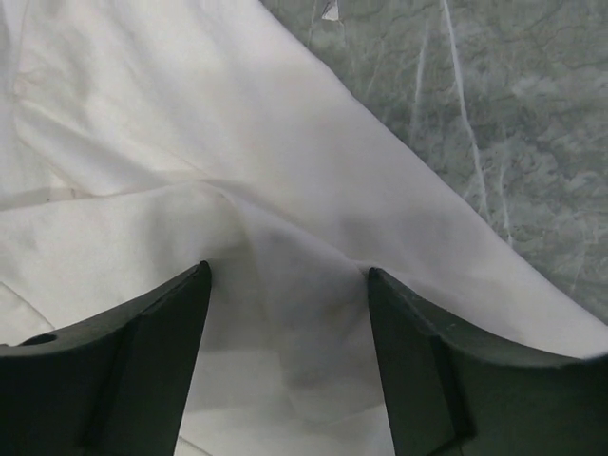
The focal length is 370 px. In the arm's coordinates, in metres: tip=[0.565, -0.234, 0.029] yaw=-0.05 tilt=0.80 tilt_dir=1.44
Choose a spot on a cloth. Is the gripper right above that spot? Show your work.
Cloth: at (178, 135)
Where the gripper would land: (287, 274)
Gap right in the picture ≈ -0.043 m
Gap up in the picture ≈ 0.054 m
Picture right, in the arm's axes = (cos(yaw), sin(yaw)) = (cos(-0.05), sin(-0.05)) = (0.999, -0.050)
Picture up, in the arm's axes = (-sin(yaw), cos(yaw)) = (0.050, 0.999)
Move = gap right × picture right + gap up × picture up = -0.043 × (0.999, -0.050) + 0.054 × (0.050, 0.999) = (-0.040, 0.056) m
Target = tip + move = (0.565, -0.234) + (-0.040, 0.056) = (0.525, -0.178) m
Length of the move = √((-0.040)² + 0.056²) = 0.069 m
Lined up (within 0.02 m)? 0.069 ≥ 0.02, so no
